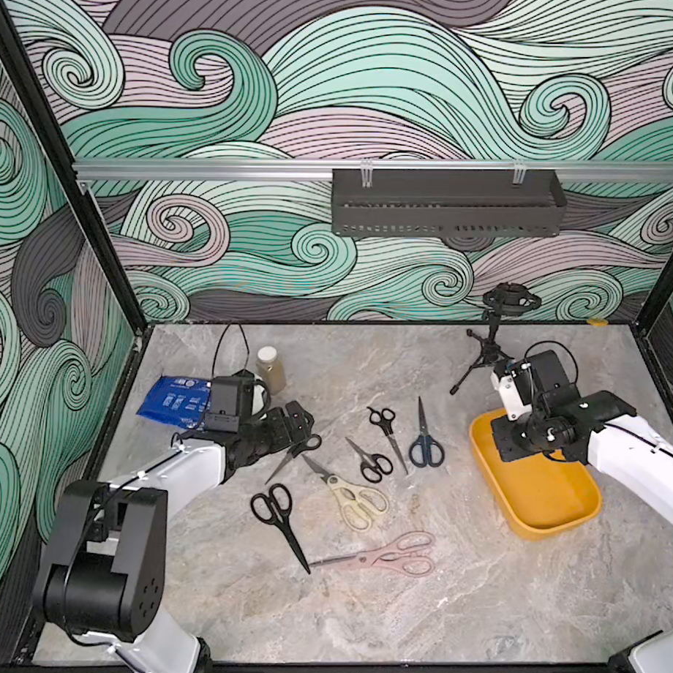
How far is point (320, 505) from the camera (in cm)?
94.7
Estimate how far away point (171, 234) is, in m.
1.102
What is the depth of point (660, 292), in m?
1.186
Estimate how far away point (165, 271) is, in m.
1.172
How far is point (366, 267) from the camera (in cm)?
116.8
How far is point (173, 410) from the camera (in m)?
1.034
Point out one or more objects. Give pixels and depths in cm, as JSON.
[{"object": "pink scissors", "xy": [401, 554], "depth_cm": 88.5}, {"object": "large black scissors", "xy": [274, 508], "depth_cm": 94.0}, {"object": "cream kitchen scissors", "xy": [356, 504], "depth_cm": 93.8}, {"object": "black mini tripod", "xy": [508, 298], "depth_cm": 88.6}, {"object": "small spice bottle", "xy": [272, 370], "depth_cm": 104.8}]
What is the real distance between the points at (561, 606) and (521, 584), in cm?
6.5
